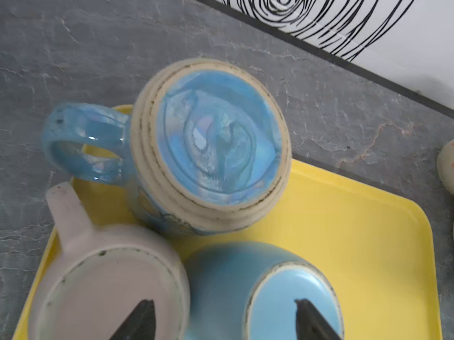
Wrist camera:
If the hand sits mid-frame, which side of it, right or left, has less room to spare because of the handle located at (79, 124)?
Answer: left
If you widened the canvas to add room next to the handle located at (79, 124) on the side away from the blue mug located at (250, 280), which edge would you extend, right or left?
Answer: left
